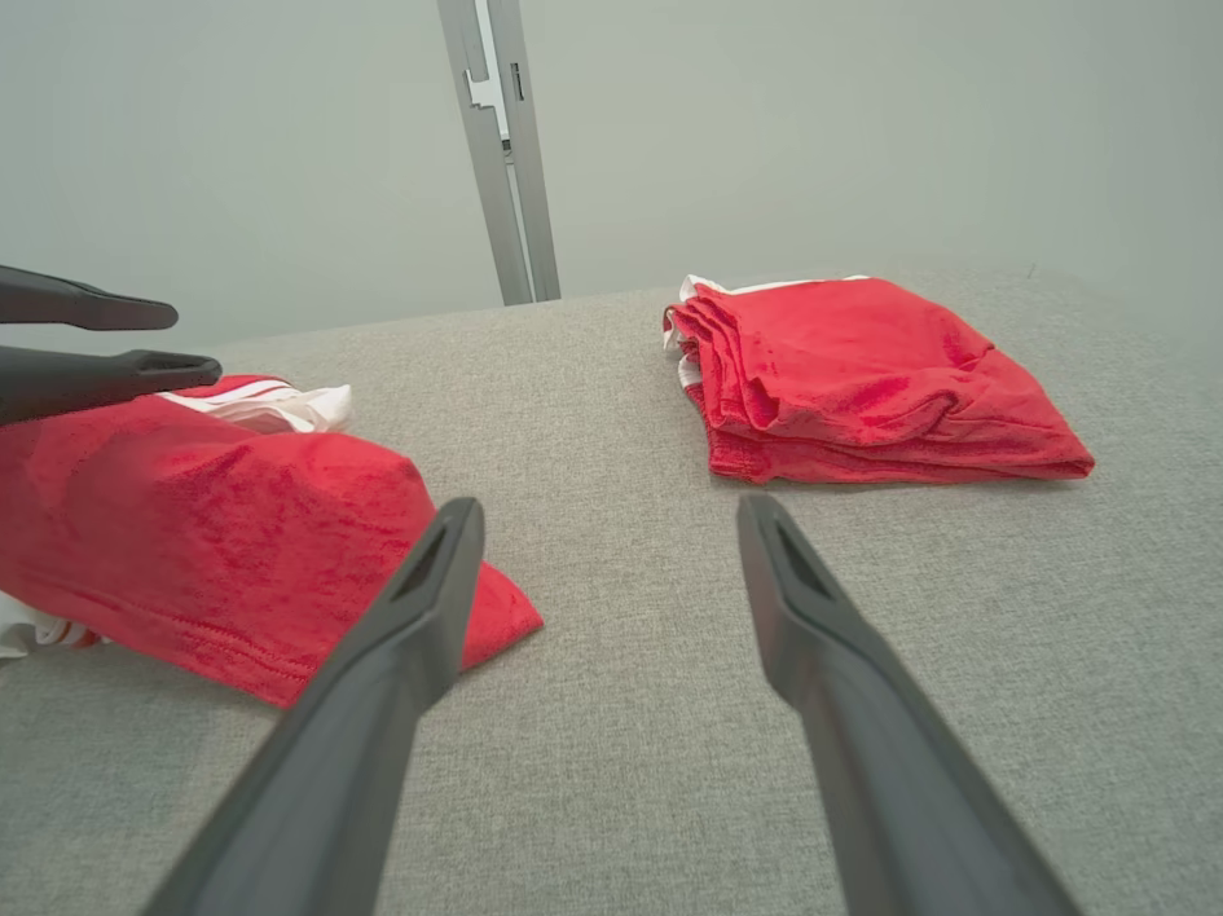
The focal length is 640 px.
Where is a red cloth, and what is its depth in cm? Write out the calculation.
Position in the image: (198, 534)
Edges: (92, 629), (179, 405)
Size in the image = √((179 − 92)² + (629 − 405)²) = 240 px
Real size ≈ 8.8 cm
Depth = focal length × real size ÷ size in the image = 640 × 8.8 ÷ 240 = 23.5 cm
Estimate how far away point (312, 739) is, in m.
0.065
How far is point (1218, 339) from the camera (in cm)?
86.7
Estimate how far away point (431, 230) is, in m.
0.762
